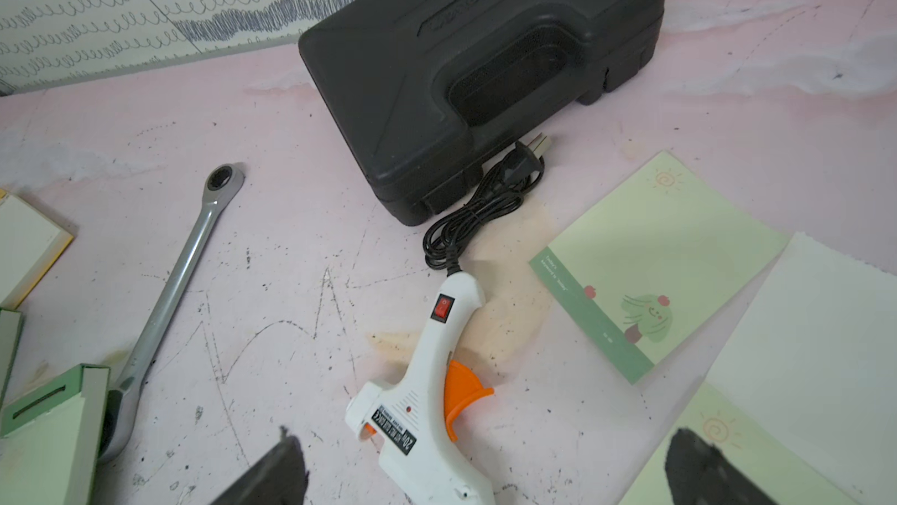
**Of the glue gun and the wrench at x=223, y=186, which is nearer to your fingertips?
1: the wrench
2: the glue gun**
2

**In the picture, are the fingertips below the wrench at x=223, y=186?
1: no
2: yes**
2

